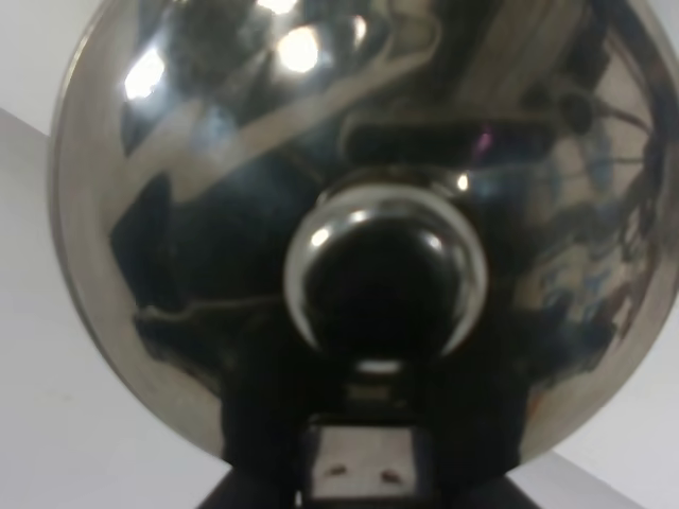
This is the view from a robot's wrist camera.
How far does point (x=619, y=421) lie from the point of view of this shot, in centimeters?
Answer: Estimated at 37.6 centimeters.
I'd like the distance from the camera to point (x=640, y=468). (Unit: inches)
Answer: It's roughly 16.7 inches from the lens.
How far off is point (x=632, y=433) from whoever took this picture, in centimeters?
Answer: Estimated at 38.3 centimeters.
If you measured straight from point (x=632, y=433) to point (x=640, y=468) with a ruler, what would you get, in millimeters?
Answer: They're about 58 millimeters apart.
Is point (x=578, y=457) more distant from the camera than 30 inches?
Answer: No.
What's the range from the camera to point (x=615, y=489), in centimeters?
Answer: Around 47.4 centimeters.
